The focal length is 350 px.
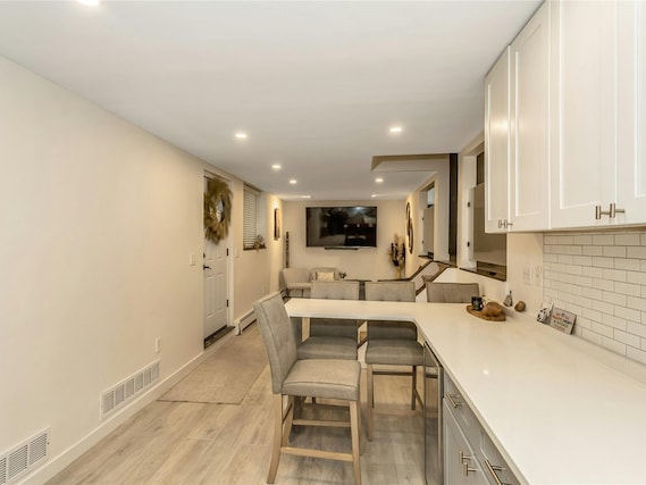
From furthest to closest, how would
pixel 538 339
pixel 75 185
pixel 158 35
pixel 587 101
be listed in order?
pixel 75 185 → pixel 538 339 → pixel 158 35 → pixel 587 101

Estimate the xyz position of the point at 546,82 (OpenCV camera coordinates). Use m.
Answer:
(0.87, -0.63, 1.42)

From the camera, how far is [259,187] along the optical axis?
247 inches

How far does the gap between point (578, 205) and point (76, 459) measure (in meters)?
3.03

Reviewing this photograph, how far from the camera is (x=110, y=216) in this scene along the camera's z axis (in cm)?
251

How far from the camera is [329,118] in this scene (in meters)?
2.71

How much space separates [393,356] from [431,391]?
562 mm

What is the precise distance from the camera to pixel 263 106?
7.99ft

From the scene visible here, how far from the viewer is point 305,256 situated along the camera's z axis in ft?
28.3

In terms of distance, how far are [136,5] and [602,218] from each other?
1.83 m

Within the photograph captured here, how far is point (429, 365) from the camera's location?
6.36 feet

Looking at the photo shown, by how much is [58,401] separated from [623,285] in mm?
2981

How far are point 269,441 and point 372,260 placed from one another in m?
6.28

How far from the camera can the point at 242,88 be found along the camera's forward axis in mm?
2135

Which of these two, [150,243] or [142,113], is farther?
[150,243]

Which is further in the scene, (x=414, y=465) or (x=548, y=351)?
(x=414, y=465)

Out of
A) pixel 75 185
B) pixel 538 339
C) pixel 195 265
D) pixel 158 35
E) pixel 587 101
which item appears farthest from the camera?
pixel 195 265

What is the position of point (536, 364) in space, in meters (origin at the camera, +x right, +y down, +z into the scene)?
(0.87, 0.50, 1.49)

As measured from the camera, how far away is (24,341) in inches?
73.0

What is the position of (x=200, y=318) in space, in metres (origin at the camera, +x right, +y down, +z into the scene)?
(-1.41, 0.87, 3.97)

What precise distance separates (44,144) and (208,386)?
2.42 metres

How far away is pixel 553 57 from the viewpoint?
4.50 feet

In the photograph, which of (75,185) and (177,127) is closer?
(75,185)
